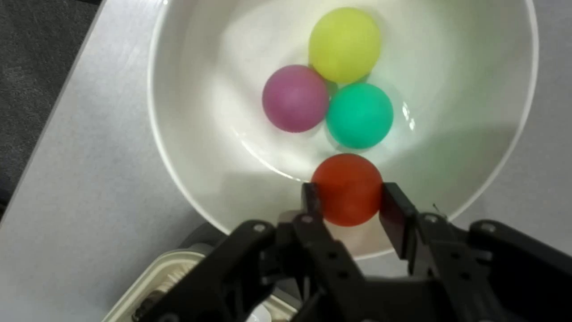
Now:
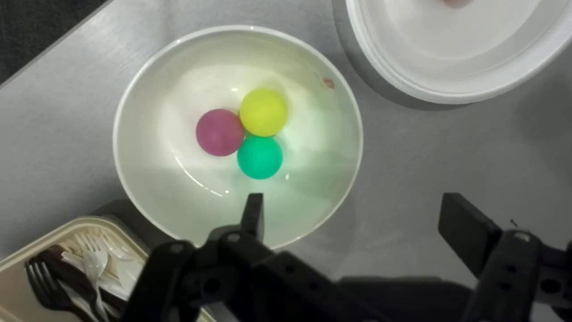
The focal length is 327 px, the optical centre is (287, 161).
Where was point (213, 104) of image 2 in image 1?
[275, 64]
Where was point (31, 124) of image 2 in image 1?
[87, 163]
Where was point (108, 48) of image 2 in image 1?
[132, 41]
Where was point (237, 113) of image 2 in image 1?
[309, 64]
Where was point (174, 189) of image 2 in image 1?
[259, 193]
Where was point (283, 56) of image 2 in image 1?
out of view
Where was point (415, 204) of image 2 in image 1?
out of view
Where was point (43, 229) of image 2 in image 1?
[138, 276]
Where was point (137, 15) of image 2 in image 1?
out of view
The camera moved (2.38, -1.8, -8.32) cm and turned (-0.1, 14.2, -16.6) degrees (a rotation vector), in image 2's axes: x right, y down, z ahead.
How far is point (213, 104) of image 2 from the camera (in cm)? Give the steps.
Same point in image 1: (275, 64)
Lens distortion: small
Corrected for the turn = (275, 64) rotated by (0.1, -14.2, 16.6) degrees = (222, 49)
Disparity in y = 49 - 104 = -55 px
Pixels from centre = 49 - 161 = -112 px
Depth = (focal length × move down - pixels from centre × move ahead) / disparity = (327 × (-1.8) - (-112) × (-8.32)) / (-55) = (-588.6 - 931.84) / (-55) = -1520.44 / (-55) = 27.6 cm
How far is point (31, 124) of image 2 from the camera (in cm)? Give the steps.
Same point in image 1: (87, 163)
Lens distortion: small
Corrected for the turn = (87, 163) rotated by (0.1, -14.2, 16.6) degrees = (-36, 80)
Disparity in x = -36 - 31 = -67 px
Pixels from centre = -36 - 287 = -323 px
Depth = (focal length × move right - pixels from centre × move ahead) / disparity = (327 × 2.38 - (-323) × (-8.32)) / (-67) = (778.26 - 2687.36) / (-67) = -1909.1 / (-67) = 28.5 cm
